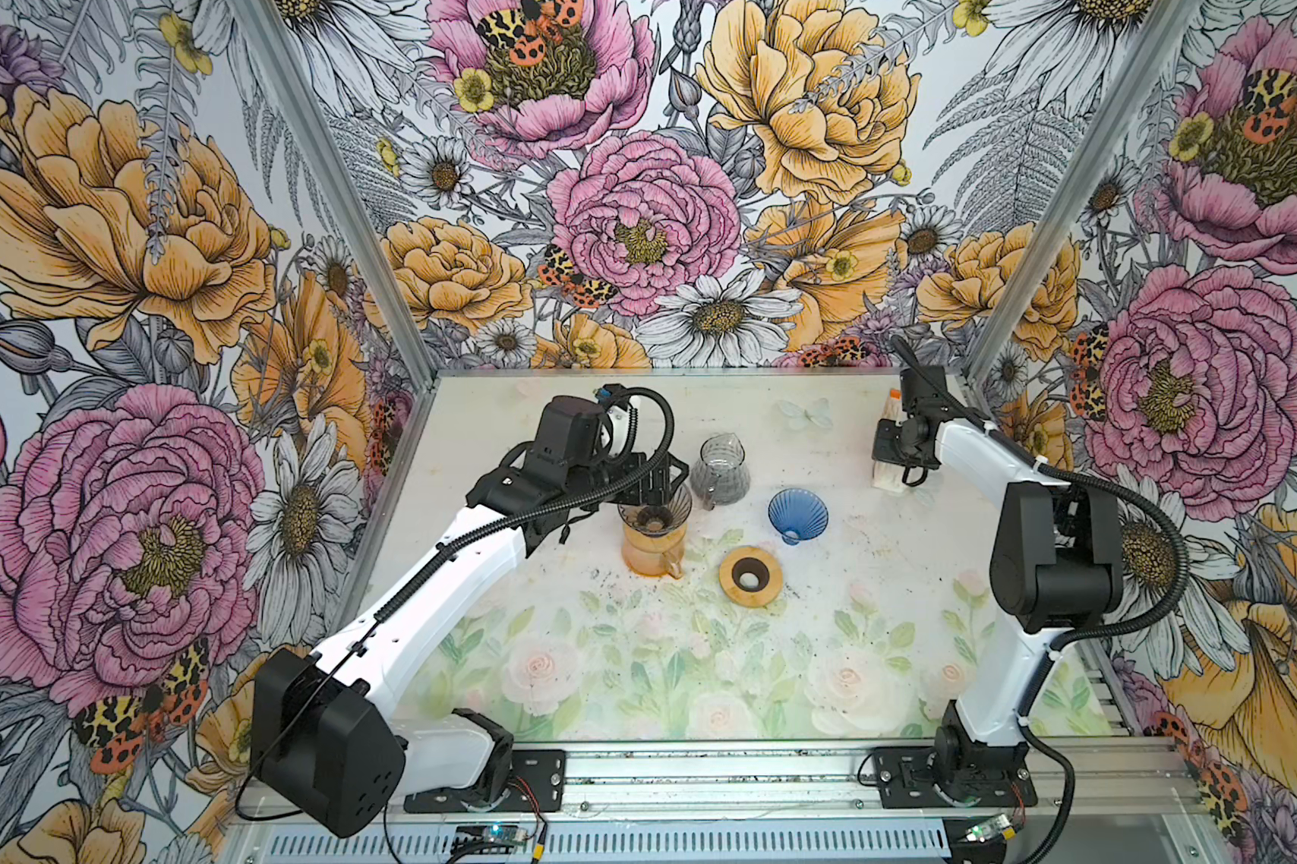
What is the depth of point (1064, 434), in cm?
100.5
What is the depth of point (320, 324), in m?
0.914
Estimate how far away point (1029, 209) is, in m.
0.998
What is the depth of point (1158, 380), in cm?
81.0
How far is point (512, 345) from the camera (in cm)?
122.5
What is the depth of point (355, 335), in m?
1.018
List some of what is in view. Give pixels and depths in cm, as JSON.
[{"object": "orange glass carafe", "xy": [644, 555], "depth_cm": 89.4}, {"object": "blue glass dripper", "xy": [796, 515], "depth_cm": 97.5}, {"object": "right wooden dripper ring", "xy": [751, 600], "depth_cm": 89.2}, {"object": "grey glass pitcher", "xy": [727, 480], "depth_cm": 98.9}]
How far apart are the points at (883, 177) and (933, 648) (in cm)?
75.4
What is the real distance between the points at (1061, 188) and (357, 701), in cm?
118.2
